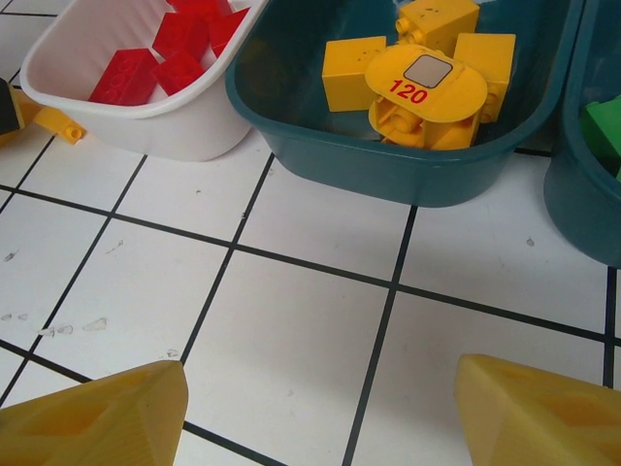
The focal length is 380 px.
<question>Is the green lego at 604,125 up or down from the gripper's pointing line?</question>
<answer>Up.</answer>
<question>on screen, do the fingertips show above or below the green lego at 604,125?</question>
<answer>Below.</answer>
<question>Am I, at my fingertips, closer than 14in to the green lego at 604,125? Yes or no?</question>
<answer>Yes.</answer>
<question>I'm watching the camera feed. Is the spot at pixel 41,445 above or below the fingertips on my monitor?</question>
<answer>Below.</answer>
